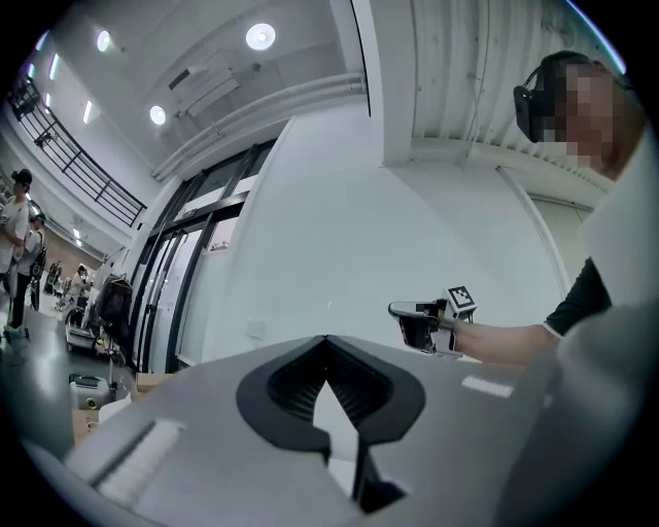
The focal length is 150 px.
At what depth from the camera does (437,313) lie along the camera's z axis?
1.024 ft

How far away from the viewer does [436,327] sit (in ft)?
1.002

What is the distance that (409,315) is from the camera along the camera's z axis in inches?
13.00

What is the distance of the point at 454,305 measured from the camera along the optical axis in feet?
0.930
